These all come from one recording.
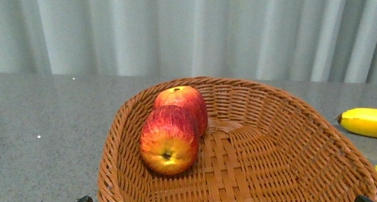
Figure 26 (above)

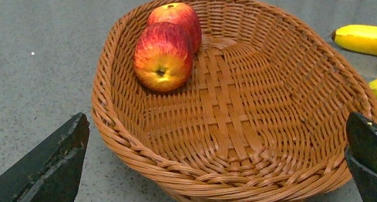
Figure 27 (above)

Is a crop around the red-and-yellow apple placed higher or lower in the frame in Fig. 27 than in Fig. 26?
higher

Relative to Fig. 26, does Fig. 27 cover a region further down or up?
down

